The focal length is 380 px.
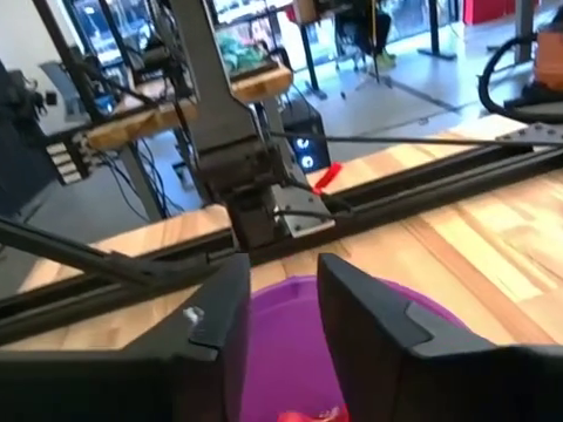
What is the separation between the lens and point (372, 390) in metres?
0.07

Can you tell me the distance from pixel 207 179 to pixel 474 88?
10.242 ft

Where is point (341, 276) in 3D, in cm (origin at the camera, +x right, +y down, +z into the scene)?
(1.4, 1.5, 9.0)

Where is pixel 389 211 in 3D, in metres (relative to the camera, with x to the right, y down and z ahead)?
(0.121, 0.001, 0.438)

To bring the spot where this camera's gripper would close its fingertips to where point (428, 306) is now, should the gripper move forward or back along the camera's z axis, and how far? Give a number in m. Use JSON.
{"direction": "forward", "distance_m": 0.072}

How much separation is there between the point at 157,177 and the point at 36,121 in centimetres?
52.2

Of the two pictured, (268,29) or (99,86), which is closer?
(99,86)

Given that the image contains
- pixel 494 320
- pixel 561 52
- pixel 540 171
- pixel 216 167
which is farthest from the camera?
pixel 561 52

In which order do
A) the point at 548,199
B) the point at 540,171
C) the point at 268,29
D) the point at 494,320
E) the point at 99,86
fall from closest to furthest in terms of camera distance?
the point at 494,320, the point at 548,199, the point at 540,171, the point at 99,86, the point at 268,29

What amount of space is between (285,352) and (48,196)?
3.89 m

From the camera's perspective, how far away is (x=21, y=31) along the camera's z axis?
3.46m

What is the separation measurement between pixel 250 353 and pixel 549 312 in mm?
232

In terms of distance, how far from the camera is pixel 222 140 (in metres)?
0.37

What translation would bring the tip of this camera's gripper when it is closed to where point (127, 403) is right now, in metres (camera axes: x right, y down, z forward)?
(-0.017, 0.000, -0.076)

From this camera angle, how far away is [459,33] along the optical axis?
439.1 cm

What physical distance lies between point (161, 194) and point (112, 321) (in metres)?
1.22

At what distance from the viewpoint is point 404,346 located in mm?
62

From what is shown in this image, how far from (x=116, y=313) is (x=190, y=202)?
189.2 centimetres

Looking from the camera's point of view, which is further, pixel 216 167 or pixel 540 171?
pixel 540 171

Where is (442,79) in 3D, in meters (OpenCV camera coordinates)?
(1.364, -1.123, 3.316)

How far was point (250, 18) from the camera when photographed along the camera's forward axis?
3.73 meters

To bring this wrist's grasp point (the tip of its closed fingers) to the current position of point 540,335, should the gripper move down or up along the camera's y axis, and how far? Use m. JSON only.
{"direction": "down", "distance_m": 0.071}

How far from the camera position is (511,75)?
9.641 ft

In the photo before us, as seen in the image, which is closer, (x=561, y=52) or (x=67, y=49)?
(x=67, y=49)

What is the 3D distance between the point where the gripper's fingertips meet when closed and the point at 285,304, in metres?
0.12

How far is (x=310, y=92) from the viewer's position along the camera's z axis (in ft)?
13.08

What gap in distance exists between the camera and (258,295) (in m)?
0.22
